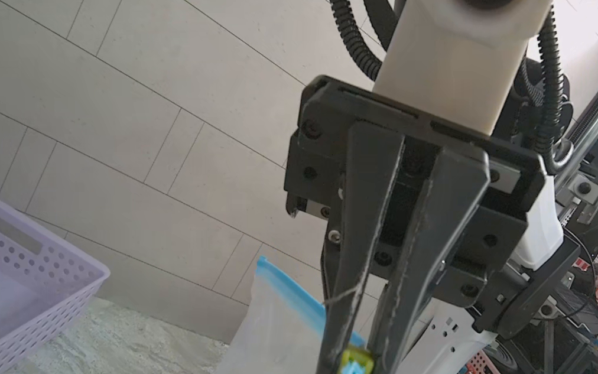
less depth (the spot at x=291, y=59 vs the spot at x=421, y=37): the spot at x=421, y=37
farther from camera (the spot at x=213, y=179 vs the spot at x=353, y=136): the spot at x=213, y=179
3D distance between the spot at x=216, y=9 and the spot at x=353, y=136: 52.4 cm
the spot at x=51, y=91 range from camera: 62.3 cm
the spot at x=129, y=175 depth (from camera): 66.5 cm
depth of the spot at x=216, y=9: 59.4 cm
